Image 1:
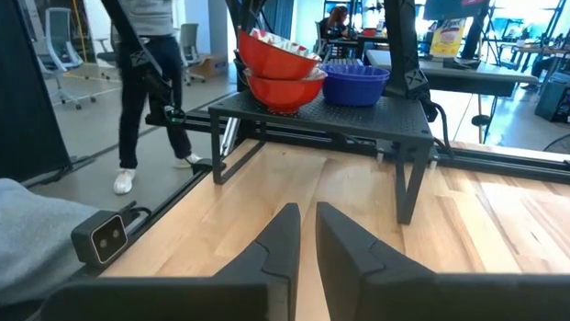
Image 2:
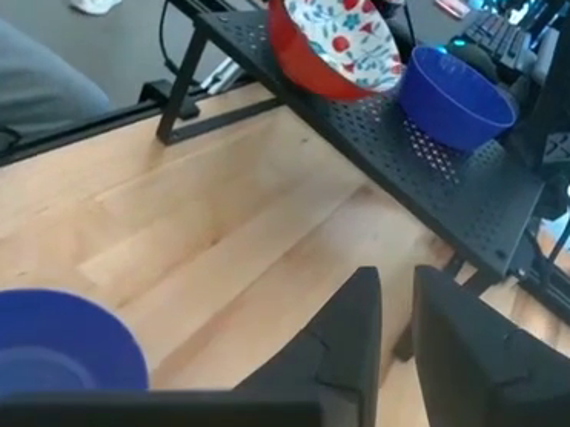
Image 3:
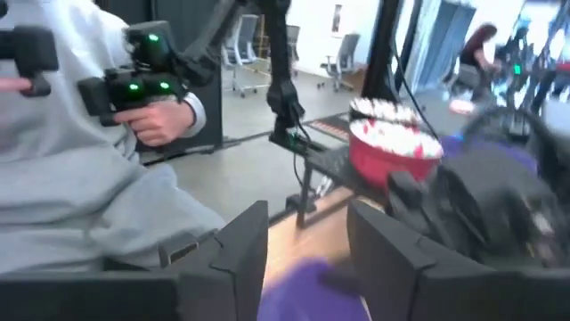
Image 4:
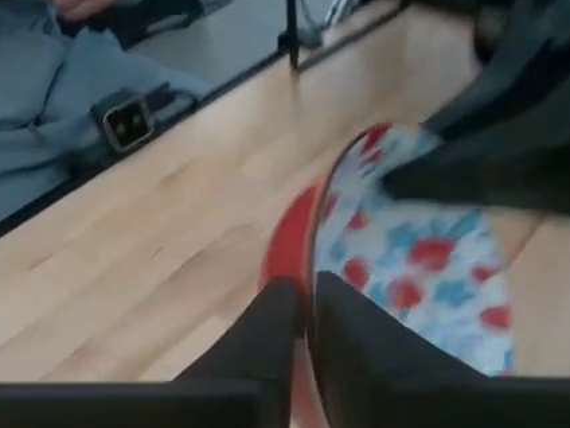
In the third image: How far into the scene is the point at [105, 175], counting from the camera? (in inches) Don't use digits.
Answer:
Twenty-five inches.
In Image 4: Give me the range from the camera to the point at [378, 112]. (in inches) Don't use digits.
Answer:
Eighteen inches.
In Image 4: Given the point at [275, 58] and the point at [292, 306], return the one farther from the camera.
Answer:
The point at [275, 58].
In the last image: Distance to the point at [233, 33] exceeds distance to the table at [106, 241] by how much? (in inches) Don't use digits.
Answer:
Seventy-nine inches.
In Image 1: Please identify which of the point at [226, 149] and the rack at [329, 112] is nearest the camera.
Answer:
The rack at [329, 112].
